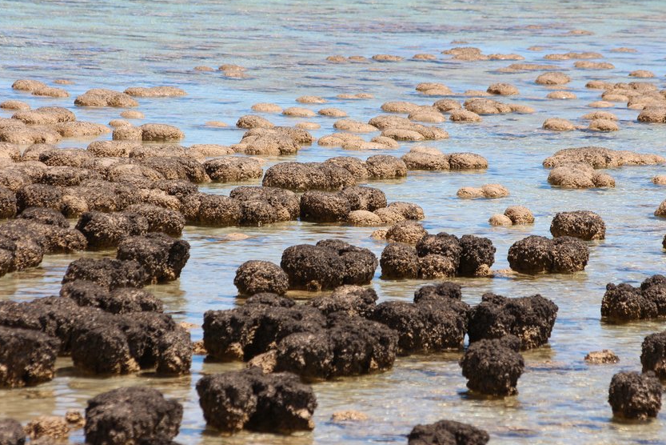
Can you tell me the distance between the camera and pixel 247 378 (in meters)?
8.43

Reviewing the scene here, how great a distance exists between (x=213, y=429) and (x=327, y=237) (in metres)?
6.69

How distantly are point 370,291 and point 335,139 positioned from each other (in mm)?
10584

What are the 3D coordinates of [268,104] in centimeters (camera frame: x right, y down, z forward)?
(-137, -249, 2573)

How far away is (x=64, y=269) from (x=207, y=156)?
6926 mm

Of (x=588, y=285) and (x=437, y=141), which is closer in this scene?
(x=588, y=285)

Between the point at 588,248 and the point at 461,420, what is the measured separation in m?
5.83

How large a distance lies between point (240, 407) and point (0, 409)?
1777 millimetres

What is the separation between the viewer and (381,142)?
21694 millimetres

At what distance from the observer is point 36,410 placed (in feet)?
28.3

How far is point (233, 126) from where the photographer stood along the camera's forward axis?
2345cm

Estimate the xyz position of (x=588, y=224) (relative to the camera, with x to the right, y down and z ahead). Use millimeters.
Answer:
(3132, 24, 14859)

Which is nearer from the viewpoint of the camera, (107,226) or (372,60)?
(107,226)

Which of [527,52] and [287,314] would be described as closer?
[287,314]

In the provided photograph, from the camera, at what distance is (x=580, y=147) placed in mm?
21368

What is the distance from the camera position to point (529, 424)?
28.3 ft

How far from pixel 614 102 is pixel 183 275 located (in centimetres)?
1831

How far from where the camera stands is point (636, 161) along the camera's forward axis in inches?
814

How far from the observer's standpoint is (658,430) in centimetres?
858

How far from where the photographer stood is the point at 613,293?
1159 centimetres

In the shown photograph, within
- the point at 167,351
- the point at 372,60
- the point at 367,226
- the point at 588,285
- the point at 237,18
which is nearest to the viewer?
the point at 167,351

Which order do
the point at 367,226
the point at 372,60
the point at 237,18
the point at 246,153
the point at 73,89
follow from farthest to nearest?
the point at 237,18 → the point at 372,60 → the point at 73,89 → the point at 246,153 → the point at 367,226

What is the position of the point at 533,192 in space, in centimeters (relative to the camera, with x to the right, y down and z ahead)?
(300, -45, 1813)
